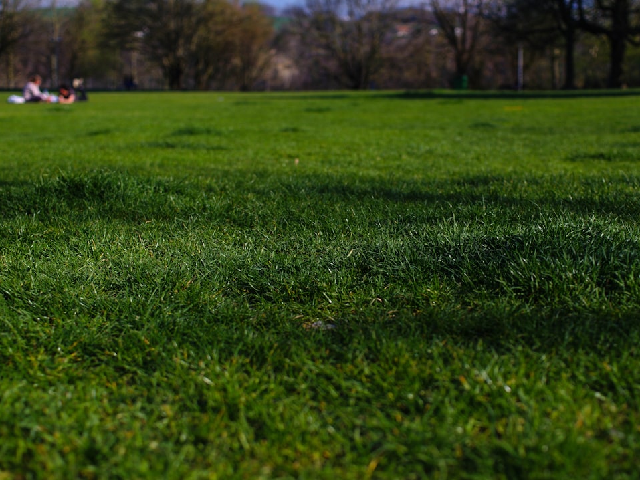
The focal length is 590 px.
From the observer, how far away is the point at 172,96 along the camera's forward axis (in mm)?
38462

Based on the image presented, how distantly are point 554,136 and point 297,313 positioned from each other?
8654 millimetres

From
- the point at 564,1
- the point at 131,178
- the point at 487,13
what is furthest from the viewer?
the point at 487,13

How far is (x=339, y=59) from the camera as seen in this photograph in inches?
2778

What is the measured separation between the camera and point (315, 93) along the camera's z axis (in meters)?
40.3

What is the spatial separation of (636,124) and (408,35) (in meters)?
62.1

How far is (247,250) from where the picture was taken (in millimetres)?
3264

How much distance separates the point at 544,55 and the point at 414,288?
6240cm

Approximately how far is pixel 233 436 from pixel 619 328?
4.84 ft

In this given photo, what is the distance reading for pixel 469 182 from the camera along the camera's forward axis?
17.1 ft

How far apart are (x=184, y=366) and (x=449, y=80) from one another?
240ft

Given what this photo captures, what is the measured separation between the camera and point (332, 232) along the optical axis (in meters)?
3.61

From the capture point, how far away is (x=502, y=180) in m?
5.24

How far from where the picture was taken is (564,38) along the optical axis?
44.8m

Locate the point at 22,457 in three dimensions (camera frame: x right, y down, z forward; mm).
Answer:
(-807, 590, 1605)

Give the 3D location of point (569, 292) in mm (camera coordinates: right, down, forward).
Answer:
(1054, 222, 2510)

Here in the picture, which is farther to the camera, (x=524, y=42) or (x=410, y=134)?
(x=524, y=42)

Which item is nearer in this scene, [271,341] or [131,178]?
[271,341]

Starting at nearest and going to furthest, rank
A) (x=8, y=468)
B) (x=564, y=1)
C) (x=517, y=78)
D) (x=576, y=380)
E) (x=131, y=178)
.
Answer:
(x=8, y=468), (x=576, y=380), (x=131, y=178), (x=564, y=1), (x=517, y=78)

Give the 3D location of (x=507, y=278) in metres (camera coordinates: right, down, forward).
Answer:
(0.84, 0.17, 2.66)

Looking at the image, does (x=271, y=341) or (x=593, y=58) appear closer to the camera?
(x=271, y=341)

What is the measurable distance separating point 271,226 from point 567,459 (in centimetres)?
253

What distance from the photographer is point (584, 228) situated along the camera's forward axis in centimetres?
300
